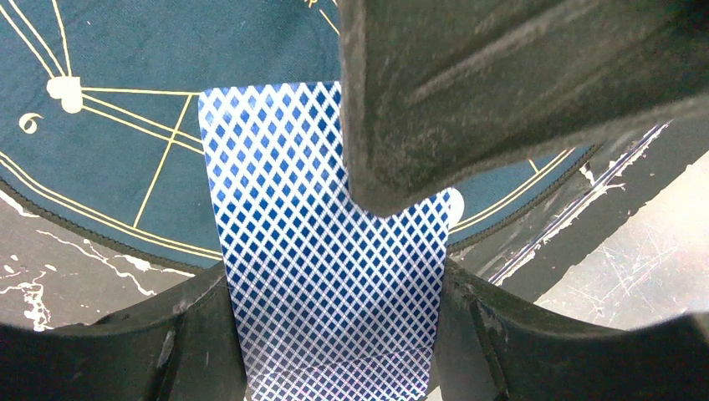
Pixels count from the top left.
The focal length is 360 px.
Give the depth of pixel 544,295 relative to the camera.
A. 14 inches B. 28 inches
A.
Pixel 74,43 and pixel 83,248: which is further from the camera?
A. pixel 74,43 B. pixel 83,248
B.
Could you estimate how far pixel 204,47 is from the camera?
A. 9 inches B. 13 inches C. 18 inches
A.
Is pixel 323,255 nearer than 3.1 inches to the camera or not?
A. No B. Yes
A.
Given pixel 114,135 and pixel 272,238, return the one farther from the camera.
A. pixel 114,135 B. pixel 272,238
A.
